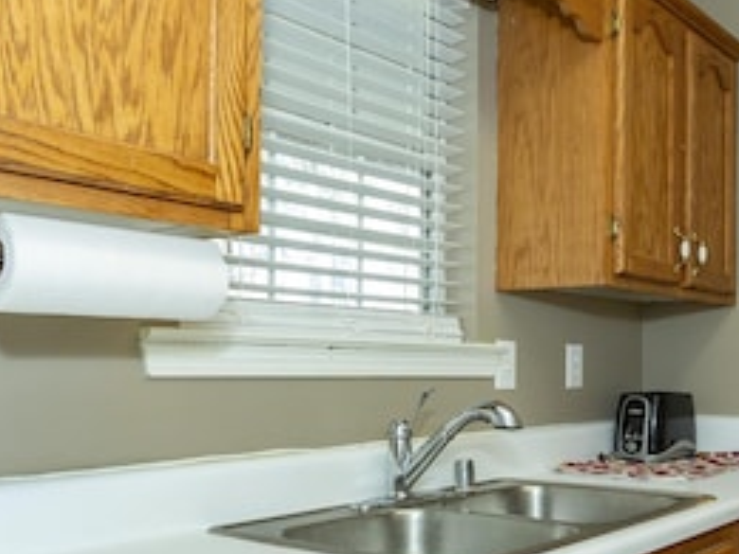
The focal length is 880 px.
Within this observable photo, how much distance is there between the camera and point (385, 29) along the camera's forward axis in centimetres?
200

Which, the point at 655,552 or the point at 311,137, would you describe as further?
the point at 311,137

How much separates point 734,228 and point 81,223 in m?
1.87

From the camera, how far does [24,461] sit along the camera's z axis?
1.32 meters

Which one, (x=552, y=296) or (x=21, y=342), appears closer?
(x=21, y=342)

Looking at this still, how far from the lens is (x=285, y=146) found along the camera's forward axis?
70.5 inches

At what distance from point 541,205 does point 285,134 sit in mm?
637

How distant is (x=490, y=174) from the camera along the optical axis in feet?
7.09

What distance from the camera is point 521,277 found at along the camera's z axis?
209 cm

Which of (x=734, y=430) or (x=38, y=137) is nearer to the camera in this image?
(x=38, y=137)

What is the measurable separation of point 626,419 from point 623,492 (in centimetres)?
61

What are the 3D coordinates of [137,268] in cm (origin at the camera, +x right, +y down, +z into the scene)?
(-29, -1, 121)

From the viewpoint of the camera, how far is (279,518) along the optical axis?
5.06ft

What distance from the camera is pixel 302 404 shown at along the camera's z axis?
1.69 meters

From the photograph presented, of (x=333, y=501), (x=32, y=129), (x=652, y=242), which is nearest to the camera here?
(x=32, y=129)

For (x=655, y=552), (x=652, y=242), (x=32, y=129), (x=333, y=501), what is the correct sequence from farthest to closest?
(x=652, y=242) > (x=333, y=501) > (x=655, y=552) > (x=32, y=129)

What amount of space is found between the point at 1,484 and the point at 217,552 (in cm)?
30

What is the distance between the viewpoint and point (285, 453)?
1632mm

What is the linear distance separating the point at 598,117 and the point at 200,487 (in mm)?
1180

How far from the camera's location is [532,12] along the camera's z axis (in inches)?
83.8

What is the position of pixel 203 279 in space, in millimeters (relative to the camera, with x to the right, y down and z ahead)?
(-223, 9, 1284)

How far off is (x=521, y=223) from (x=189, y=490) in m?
1.04

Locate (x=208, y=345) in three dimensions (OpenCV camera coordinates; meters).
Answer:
(-0.26, 0.12, 1.55)
